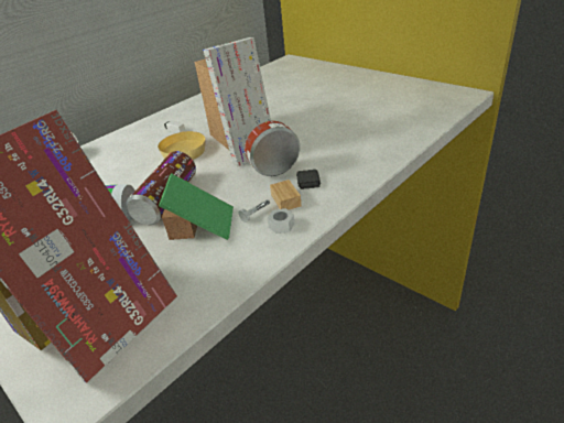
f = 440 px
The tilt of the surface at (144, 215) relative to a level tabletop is 90°.
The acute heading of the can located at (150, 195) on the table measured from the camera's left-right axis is 75°.
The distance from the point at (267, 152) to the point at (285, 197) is 9.3 centimetres.
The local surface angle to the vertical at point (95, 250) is 23°.
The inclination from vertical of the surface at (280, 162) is 0°.
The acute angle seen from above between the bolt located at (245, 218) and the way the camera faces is 53°.
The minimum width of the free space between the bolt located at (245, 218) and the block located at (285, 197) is 1.1 centimetres.
